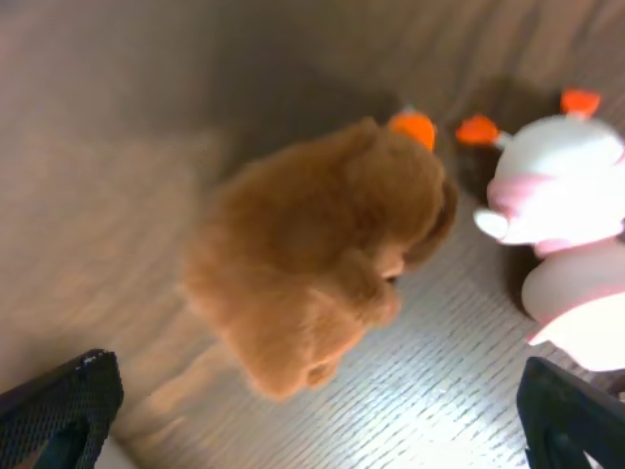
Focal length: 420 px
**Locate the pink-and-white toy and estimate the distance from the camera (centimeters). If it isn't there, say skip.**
(585, 248), 17 cm

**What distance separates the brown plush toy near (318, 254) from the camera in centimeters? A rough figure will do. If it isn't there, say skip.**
15

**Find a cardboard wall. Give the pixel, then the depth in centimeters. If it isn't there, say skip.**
skip

